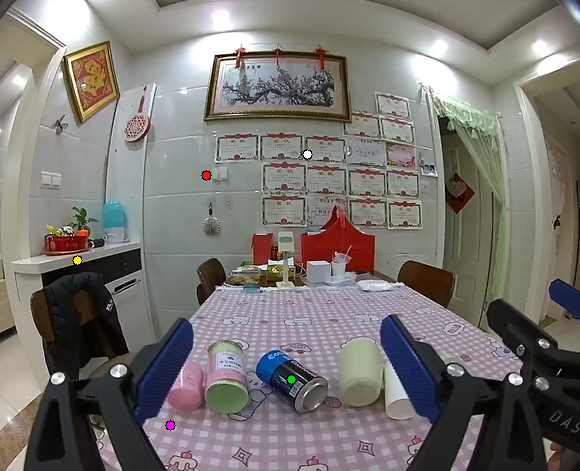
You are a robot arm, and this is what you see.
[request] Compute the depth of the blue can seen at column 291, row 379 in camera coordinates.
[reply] 12.3 in
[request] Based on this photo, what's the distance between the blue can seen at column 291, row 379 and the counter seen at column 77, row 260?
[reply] 44.7 in
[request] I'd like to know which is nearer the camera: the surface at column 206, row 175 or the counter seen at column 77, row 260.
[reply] The counter seen at column 77, row 260
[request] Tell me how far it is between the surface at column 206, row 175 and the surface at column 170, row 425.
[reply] 57.6 in
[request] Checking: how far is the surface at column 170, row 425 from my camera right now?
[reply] 9.5 in
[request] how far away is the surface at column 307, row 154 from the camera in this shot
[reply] 59.7 in
